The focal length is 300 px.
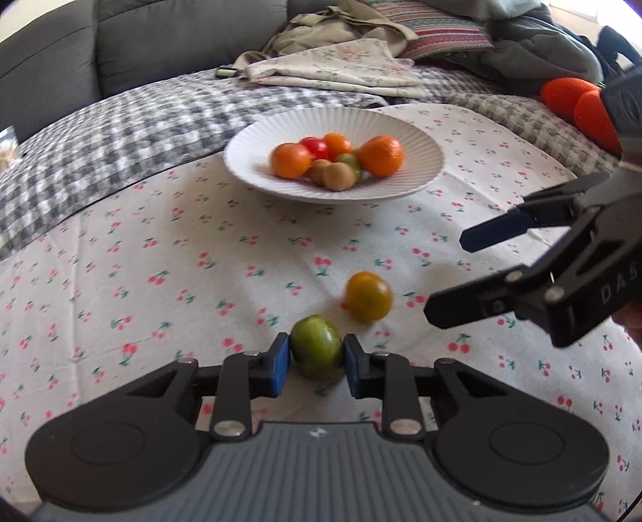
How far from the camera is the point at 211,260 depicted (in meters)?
0.219

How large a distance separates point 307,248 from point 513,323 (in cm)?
16.2

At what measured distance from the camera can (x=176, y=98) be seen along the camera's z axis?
0.362 meters

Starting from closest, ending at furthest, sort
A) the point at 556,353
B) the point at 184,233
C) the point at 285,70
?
the point at 556,353, the point at 184,233, the point at 285,70

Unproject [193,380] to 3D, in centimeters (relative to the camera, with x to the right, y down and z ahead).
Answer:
(-4.0, 3.5, 8.5)

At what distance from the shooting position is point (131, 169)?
293 millimetres

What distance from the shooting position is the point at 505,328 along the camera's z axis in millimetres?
171

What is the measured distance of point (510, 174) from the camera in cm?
30.9

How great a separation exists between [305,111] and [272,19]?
0.603 meters

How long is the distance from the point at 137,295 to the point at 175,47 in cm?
73.7

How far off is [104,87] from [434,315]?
3.010 feet

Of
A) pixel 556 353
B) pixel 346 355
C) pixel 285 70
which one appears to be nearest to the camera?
pixel 346 355

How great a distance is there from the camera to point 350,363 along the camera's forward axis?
11.9cm

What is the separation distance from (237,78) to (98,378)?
507mm

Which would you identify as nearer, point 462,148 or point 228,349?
point 228,349

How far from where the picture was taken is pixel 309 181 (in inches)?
10.63

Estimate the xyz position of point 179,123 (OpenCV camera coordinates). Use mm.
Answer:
(-176, -187, 320)

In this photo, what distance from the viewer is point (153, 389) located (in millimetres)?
77

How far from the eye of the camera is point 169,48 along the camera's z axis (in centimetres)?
54.9

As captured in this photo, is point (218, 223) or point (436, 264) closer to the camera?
point (436, 264)

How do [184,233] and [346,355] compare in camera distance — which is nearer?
[346,355]

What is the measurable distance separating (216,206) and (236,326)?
0.132m

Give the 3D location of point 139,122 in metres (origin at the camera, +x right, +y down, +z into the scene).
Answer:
(-0.235, -0.194, 0.309)
